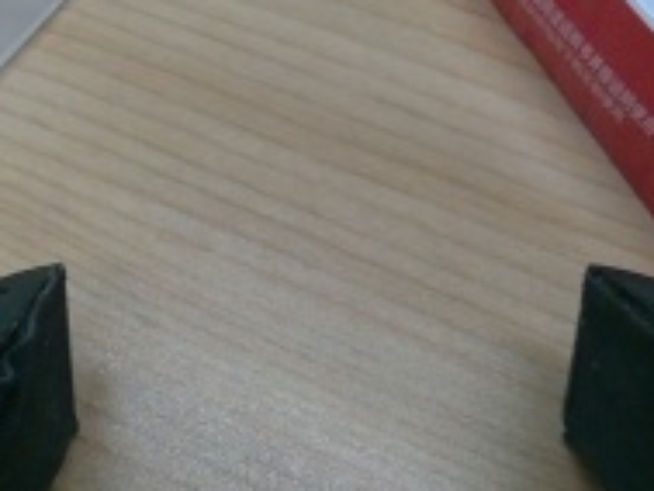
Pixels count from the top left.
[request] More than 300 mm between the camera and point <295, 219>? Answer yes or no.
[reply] no
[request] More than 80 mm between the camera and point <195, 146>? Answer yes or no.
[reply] yes
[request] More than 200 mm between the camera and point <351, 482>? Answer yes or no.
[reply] no
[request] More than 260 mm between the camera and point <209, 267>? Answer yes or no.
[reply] no
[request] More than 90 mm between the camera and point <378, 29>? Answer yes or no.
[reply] yes
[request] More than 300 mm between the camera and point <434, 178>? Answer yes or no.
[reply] no
